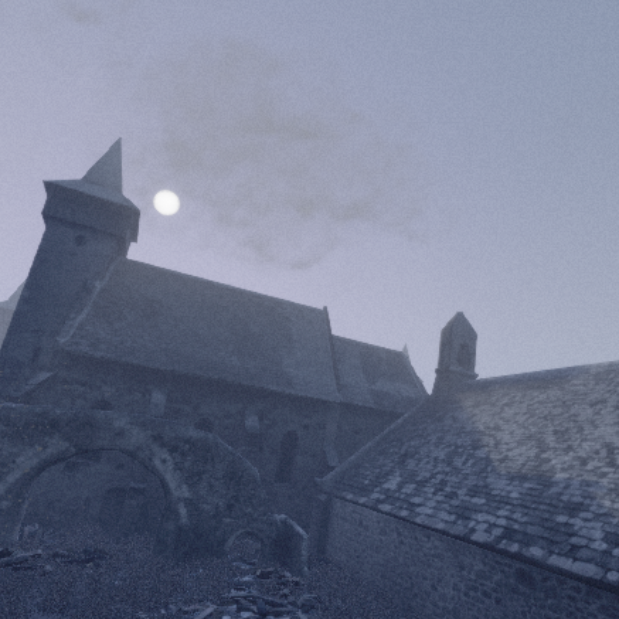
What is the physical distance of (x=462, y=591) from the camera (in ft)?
37.3

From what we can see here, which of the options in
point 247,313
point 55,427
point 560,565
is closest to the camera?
point 560,565

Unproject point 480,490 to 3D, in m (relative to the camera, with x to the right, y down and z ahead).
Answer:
(5.20, 5.53, 13.08)

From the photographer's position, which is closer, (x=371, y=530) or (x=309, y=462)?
(x=371, y=530)

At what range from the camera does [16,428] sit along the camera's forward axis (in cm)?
1585

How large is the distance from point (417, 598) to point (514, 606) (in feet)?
13.1

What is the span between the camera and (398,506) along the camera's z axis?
15178mm

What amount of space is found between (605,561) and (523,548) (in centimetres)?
193

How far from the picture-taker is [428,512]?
13729 millimetres

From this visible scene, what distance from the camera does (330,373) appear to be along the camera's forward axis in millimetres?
25450

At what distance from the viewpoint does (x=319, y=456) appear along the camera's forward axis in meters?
23.1

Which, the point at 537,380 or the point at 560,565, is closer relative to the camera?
the point at 560,565

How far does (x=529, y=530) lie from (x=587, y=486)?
1.84 metres

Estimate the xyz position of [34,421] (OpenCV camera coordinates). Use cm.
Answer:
(-909, 382, 1601)

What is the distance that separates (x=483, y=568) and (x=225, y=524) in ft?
31.0

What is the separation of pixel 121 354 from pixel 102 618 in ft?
39.5

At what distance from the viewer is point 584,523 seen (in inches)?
373

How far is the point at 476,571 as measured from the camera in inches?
436

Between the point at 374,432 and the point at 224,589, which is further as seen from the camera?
the point at 374,432

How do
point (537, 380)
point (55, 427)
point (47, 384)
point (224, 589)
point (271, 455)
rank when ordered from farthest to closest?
1. point (271, 455)
2. point (47, 384)
3. point (537, 380)
4. point (55, 427)
5. point (224, 589)

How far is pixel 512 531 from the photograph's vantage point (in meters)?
10.6

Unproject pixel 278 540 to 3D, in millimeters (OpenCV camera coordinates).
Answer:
(-1112, 8727, 16908)

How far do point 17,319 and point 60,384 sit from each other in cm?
463
